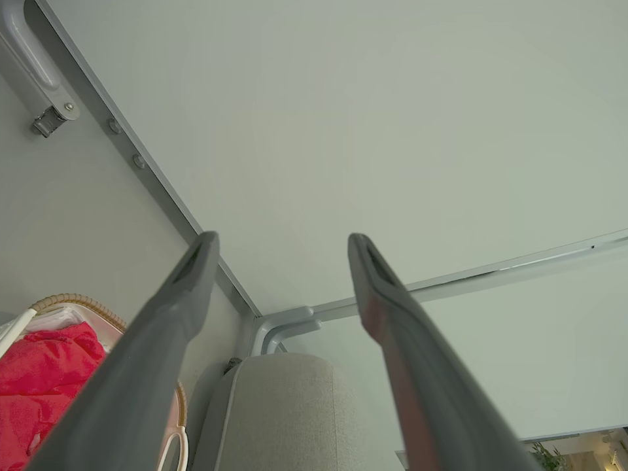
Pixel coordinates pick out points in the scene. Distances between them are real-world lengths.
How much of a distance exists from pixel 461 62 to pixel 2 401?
76.9 cm

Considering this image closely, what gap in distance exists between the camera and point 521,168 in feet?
2.247

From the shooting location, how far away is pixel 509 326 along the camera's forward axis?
3.243 feet

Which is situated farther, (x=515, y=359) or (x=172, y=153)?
(x=515, y=359)

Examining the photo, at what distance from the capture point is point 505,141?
649mm

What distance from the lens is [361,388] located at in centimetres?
120.3

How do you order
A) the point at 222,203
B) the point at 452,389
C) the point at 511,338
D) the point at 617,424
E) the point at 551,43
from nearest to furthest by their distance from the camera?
the point at 452,389 → the point at 551,43 → the point at 222,203 → the point at 511,338 → the point at 617,424

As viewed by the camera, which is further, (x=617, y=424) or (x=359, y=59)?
(x=617, y=424)

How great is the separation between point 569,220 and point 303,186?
1.953 ft

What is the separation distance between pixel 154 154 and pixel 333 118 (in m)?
0.392

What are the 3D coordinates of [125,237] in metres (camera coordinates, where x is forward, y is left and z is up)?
(0.631, 0.399, -0.004)

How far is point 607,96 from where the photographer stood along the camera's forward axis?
1.932 feet

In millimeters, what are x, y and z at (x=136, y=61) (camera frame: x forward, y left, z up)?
(547, 332, 330)

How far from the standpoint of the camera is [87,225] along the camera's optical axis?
54.8 centimetres

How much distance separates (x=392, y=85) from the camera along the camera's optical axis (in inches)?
23.04

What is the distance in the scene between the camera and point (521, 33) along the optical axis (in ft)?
1.742

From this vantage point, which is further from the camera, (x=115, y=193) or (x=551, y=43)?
(x=115, y=193)

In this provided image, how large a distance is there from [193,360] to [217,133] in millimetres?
523

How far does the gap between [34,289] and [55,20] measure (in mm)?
486

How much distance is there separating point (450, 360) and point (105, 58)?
0.729 m

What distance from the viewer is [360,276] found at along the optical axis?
0.091m

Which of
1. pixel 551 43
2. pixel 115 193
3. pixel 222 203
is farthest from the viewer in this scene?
pixel 222 203

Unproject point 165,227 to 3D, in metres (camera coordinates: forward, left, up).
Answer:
(0.764, 0.374, 0.019)
